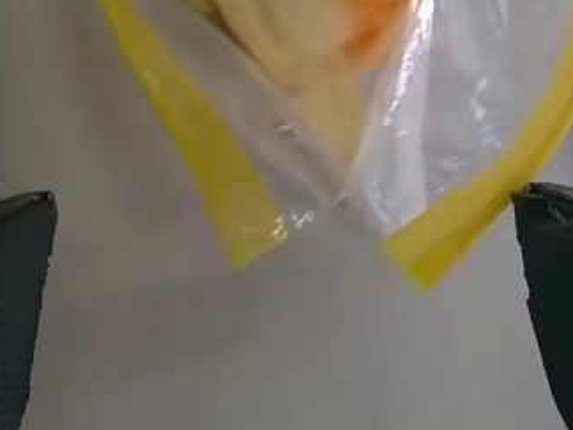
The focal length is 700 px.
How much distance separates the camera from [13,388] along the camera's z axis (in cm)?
8.1

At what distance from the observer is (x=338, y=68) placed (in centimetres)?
14.6

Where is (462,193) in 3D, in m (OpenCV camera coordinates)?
(0.026, -0.003, 0.106)

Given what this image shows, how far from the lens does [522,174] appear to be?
105 mm

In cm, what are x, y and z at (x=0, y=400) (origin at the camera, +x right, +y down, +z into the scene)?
(-3.2, 2.1, 7.7)

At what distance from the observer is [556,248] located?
0.09 meters

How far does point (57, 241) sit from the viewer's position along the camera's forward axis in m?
0.11

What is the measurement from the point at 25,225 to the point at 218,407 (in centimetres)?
6.3

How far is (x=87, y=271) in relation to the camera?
113 millimetres

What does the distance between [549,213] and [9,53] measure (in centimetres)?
8.5

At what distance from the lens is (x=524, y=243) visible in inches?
4.01

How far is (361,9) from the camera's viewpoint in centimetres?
14.3

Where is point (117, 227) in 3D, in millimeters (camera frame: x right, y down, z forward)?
(-30, 2, 121)

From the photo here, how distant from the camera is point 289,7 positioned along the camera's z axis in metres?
0.14
